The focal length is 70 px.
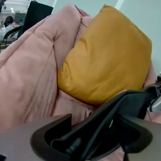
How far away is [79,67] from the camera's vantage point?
0.243 metres

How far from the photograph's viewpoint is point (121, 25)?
21.5 cm

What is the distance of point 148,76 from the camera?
0.841ft

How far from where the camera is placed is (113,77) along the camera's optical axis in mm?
232

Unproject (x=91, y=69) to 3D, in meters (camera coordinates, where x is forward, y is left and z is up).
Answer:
(0.234, -0.037, 0.040)

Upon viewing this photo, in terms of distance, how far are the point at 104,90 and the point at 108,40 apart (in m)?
0.198

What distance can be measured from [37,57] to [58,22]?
187 millimetres

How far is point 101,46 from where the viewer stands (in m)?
0.224

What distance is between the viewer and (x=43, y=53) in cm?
18.8

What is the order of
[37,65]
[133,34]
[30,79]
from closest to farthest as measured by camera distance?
1. [30,79]
2. [37,65]
3. [133,34]

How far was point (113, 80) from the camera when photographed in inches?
9.19

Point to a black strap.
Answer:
[114, 111]

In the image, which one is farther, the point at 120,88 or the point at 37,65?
the point at 120,88

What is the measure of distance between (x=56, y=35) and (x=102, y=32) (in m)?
0.180

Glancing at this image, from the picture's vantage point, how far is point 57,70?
0.914ft

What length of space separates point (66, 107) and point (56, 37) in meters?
0.277

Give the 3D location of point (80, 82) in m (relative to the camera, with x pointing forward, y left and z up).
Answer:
(0.248, 0.000, -0.008)

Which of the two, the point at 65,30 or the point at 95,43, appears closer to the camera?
the point at 95,43
